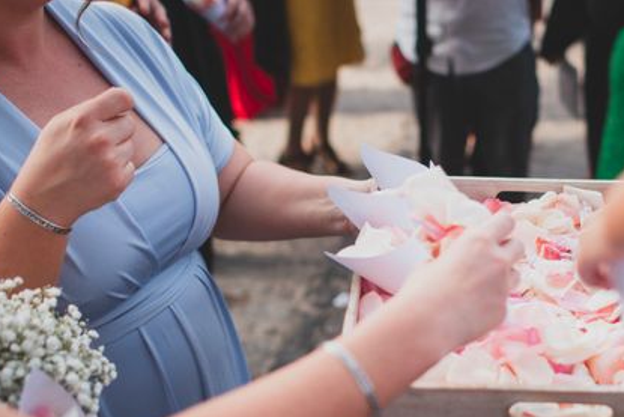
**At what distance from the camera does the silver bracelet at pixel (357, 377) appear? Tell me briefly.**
Depth: 1.12 metres.

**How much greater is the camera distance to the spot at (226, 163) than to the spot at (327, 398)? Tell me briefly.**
0.47 metres farther.

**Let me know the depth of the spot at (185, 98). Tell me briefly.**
That's 1.53 metres.

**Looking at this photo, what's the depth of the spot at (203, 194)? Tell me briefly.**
It's about 1.47 metres away.

